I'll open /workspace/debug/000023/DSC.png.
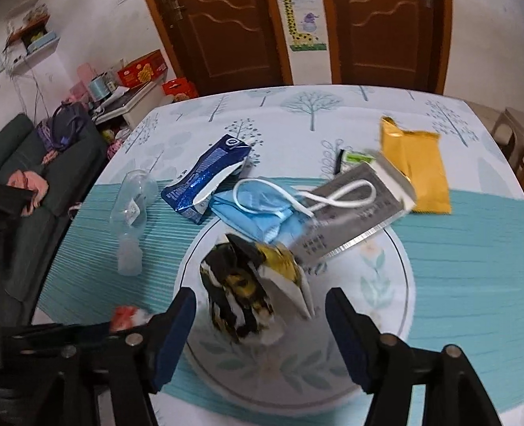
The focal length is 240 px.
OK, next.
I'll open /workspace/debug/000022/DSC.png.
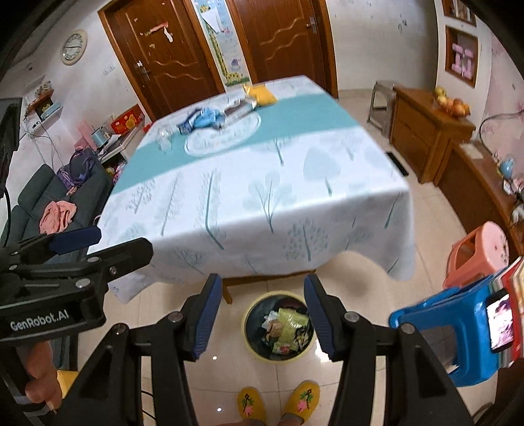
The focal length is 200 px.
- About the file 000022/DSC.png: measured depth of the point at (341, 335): 7 cm
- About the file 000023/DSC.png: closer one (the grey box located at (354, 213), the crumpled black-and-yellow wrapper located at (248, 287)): The crumpled black-and-yellow wrapper
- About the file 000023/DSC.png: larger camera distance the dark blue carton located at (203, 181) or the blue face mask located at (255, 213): The dark blue carton
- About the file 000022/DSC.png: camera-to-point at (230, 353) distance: 73 cm
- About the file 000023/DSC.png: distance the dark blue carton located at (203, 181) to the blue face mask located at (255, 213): 7 cm
